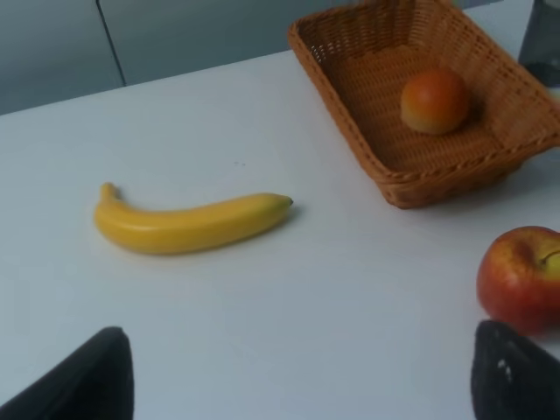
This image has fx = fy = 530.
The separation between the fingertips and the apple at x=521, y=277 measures 31 cm.
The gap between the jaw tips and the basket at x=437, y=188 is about 37 cm.
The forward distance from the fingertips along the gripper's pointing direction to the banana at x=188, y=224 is 32 cm.
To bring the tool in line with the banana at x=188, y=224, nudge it left.
